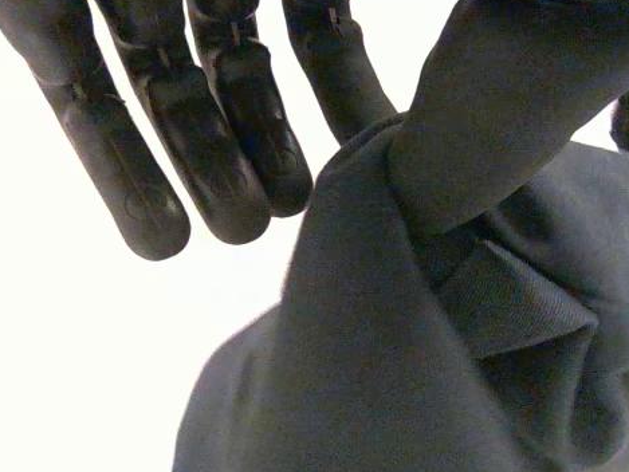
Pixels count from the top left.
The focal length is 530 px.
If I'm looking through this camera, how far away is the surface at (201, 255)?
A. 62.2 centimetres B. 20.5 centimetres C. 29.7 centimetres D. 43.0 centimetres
A.
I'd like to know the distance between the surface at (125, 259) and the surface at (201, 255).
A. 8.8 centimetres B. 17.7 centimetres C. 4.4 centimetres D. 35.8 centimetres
A.
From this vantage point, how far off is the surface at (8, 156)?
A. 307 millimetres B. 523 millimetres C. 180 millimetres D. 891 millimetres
B.
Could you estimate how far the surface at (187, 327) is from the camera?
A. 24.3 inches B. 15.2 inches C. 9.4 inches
A.
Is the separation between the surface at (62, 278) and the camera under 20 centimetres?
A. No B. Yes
A.
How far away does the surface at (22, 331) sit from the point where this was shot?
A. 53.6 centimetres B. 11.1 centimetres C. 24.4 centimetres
A.
